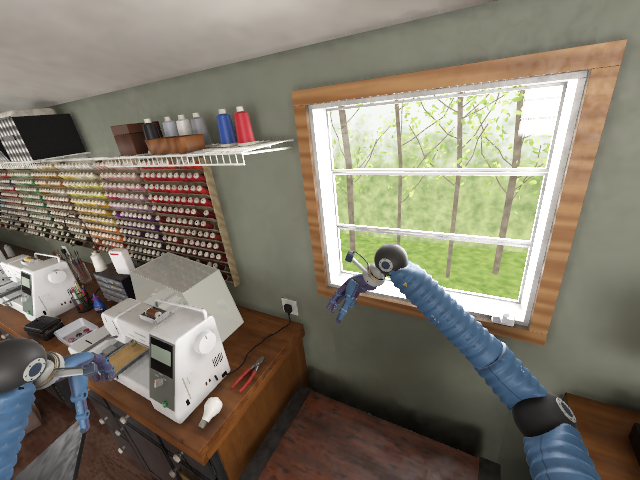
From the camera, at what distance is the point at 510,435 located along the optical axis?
43.69 inches

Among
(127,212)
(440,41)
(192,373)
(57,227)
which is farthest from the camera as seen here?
(57,227)

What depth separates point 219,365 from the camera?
113.1 centimetres

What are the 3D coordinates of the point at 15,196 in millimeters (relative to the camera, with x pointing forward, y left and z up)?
(2360, 2458, 351)

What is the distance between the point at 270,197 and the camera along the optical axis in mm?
1186

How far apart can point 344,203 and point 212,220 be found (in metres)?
3.500

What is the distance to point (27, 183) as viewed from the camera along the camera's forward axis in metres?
2.135

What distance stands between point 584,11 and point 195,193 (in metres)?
1.357

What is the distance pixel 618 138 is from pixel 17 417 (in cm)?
126.7

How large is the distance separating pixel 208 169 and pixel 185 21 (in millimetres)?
575

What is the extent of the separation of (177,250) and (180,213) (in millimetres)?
228

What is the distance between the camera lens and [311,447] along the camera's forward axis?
1117mm

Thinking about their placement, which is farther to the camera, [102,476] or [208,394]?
[102,476]

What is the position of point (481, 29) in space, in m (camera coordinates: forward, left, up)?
(0.678, -0.374, 0.488)

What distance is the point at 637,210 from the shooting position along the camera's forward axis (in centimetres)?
67.9

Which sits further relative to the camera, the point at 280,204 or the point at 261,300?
the point at 261,300

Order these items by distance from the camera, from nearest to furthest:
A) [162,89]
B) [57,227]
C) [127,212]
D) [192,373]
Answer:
[192,373] < [162,89] < [127,212] < [57,227]

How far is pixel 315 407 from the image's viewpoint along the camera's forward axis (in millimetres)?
1264

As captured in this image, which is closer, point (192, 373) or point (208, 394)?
point (192, 373)

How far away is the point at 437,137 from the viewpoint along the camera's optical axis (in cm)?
368.3

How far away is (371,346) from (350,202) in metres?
2.842

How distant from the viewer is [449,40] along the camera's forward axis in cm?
71.3

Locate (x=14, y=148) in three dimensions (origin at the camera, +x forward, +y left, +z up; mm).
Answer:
(1518, 1586, 475)
